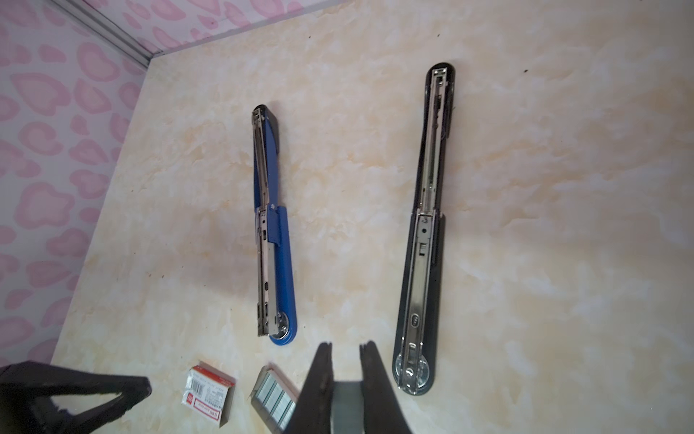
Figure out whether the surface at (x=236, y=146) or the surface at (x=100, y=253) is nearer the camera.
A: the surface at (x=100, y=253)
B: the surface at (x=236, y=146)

B

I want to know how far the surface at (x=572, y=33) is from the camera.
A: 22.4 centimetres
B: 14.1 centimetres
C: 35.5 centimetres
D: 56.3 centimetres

A

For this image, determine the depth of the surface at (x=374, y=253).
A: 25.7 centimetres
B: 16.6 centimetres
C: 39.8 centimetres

A

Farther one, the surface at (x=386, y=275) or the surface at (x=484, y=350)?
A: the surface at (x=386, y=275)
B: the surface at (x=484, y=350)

A

